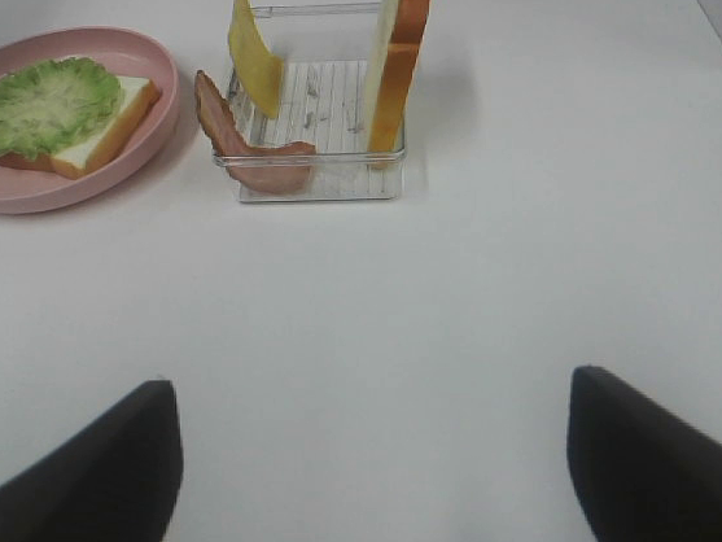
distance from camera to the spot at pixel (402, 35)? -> 40.8 cm
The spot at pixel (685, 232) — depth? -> 43.5 cm
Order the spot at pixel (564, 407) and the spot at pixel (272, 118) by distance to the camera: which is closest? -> the spot at pixel (564, 407)
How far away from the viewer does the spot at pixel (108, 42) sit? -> 57.3 cm
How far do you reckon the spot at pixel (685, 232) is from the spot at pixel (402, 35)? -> 22.9 cm
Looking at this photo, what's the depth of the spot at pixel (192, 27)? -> 62.0 cm
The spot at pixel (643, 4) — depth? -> 59.9 cm
